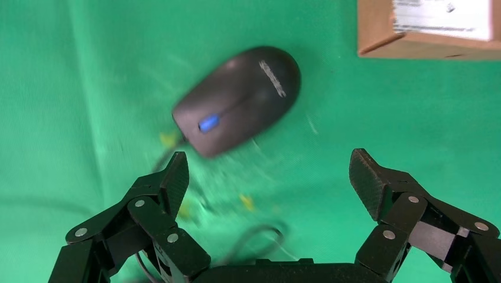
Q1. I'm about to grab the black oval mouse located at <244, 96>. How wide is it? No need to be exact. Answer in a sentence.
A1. The span of the black oval mouse located at <244, 96> from edge to edge is 6 cm.

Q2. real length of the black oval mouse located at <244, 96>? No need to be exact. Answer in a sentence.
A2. Physically, the black oval mouse located at <244, 96> is about 11 cm in length.

